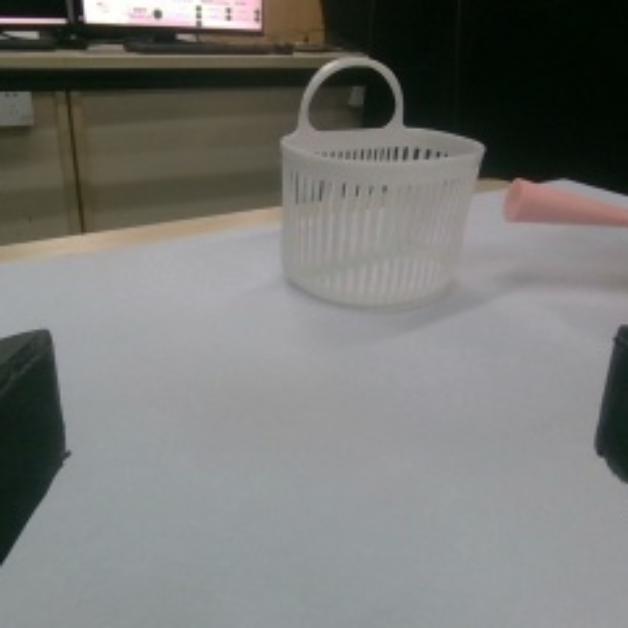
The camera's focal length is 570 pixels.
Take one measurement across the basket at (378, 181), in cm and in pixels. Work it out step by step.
Real span ~ 11.8 cm
Edges: (284, 164), (467, 207)
Span in pixels = sqrt((467 - 284)**2 + (207 - 164)**2) = 188 px
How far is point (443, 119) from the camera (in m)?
1.53
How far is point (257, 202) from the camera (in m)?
1.79
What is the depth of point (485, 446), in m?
0.25
